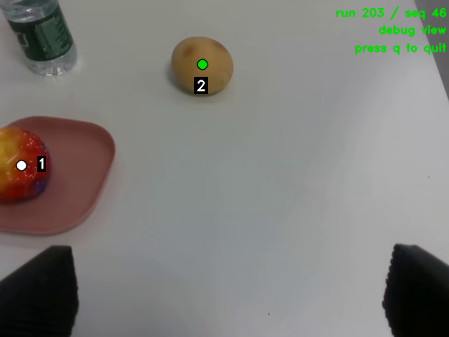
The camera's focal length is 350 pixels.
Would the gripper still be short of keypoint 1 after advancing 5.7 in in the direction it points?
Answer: yes
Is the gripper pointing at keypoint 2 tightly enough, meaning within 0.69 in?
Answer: no
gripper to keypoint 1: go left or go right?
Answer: Keypoint 1 is positioned to the gripper's left.
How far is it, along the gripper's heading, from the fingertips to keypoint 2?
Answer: Ignoring sideways offset, keypoint 2 is ahead of the fingertips along the tool axis by 16.3 in.
